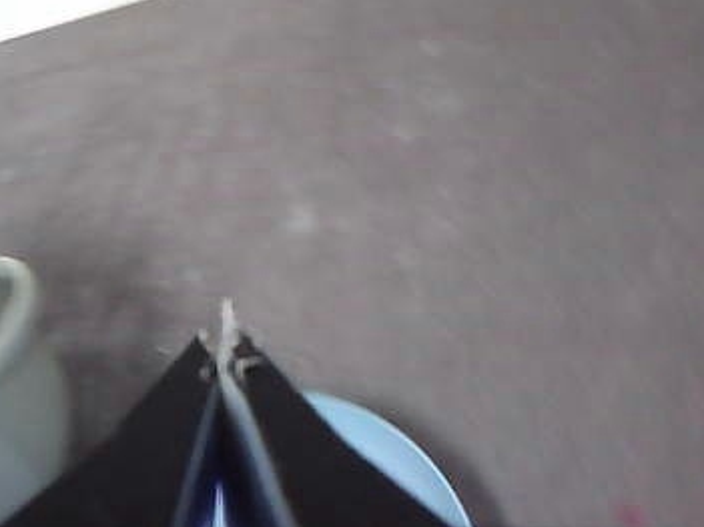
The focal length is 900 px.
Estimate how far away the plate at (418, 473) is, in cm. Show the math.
Actual size ≈ 8.3 cm
Opposite edges: (320, 393), (466, 512)
Size in pixels = sqrt((466 - 320)^2 + (512 - 393)^2) = 188 px
Depth = focal length * actual size / size in pixels = 900 * 8.3 / 188 = 39.7 cm
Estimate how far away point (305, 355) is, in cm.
46.6
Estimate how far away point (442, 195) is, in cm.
50.8
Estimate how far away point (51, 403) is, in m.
0.446
